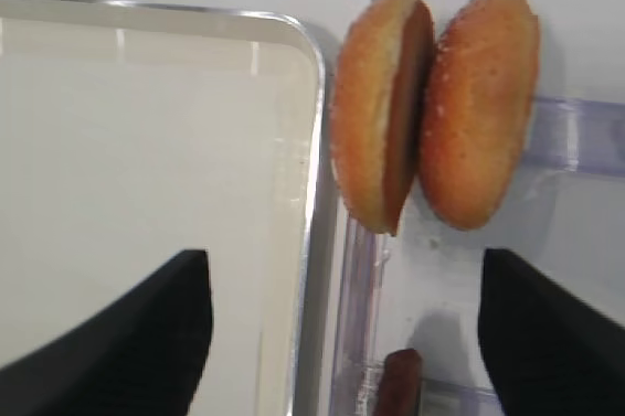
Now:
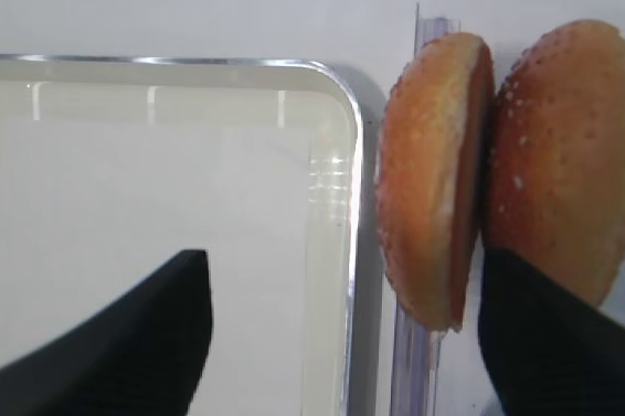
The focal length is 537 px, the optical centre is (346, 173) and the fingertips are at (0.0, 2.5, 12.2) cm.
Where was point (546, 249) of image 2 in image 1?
[458, 161]
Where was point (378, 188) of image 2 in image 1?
[331, 111]
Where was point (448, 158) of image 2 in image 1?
[385, 82]
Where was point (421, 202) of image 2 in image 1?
[362, 116]
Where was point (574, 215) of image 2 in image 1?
[479, 133]
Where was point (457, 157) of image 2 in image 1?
[392, 82]
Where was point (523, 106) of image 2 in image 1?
[448, 52]
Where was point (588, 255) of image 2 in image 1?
[488, 164]
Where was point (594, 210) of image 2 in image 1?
[493, 129]
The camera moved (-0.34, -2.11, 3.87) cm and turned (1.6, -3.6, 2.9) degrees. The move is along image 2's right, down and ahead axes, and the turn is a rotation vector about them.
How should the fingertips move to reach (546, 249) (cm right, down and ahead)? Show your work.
Match in image 1: (458, 161)
Lens distortion: small
With the camera's turn undone = (458, 161) rotated by (-1.6, 3.6, -2.9) degrees = (493, 169)
Parallax in y = 169 − 249 = -80 px
Pixels from centre = 169 − 173 = -4 px
Depth = (focal length × move down − pixels from centre × move ahead) ÷ parallax = (537 × (-2.11) − (-4) × 3.87) ÷ (-80) = (-1133.07 − (-15.48)) ÷ (-80) = -1117.59 ÷ (-80) = 14.0 cm
Right of the camera = (x − centre x) × depth ÷ focal length = (546 − 346) × 14.0 ÷ 537 = 5.2 cm
Down from the camera = (y − centre y) × depth ÷ focal length = (249 − 173) × 14.0 ÷ 537 = 2.0 cm
From the fingertips = (right, down, depth) − fingertips = (5.2, 2.0, 14.0) − (0.0, 2.5, 12.2) = (5.2, -0.5, 1.8) cm
Would closing now pinch that exact spot? no
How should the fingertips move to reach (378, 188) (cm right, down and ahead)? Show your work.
Match in image 1: (331, 111)
Lens distortion: small
With the camera's turn undone = (331, 111) rotated by (-1.6, 3.6, -2.9) degrees = (362, 126)
Parallax in y = 126 − 188 = -62 px
Pixels from centre = 126 − 173 = -47 px
Depth = (focal length × move down − pixels from centre × move ahead) ÷ parallax = (537 × (-2.11) − (-47) × 3.87) ÷ (-62) = (-1133.07 − (-181.89)) ÷ (-62) = -951.18 ÷ (-62) = 15.3 cm
Right of the camera = (x − centre x) × depth ÷ focal length = (378 − 346) × 15.3 ÷ 537 = 0.9 cm
Down from the camera = (y − centre y) × depth ÷ focal length = (188 − 173) × 15.3 ÷ 537 = 0.4 cm
From the fingertips = (right, down, depth) − fingertips = (0.9, 0.4, 15.3) − (0.0, 2.5, 12.2) = (0.9, -2.1, 3.1) cm
Would closing now pinch that exact spot? no
